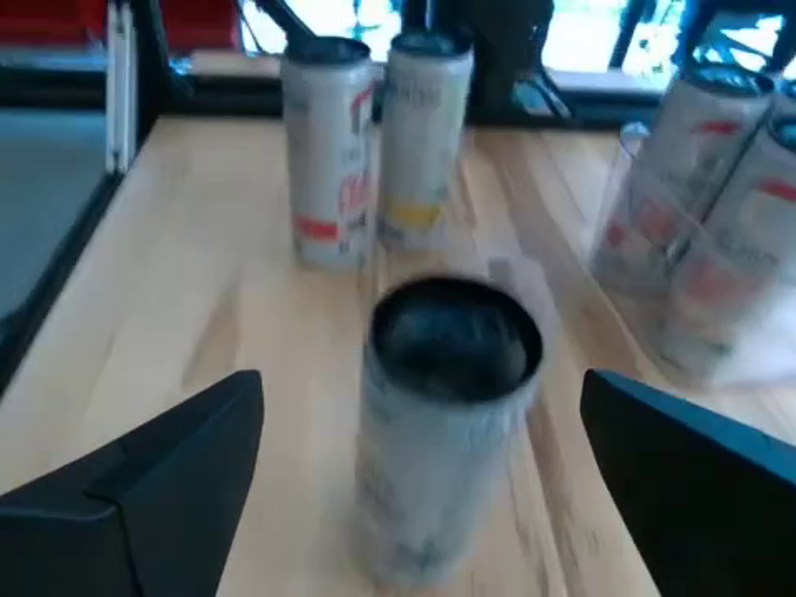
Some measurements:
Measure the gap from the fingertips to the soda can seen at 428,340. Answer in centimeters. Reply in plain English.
6 centimeters.
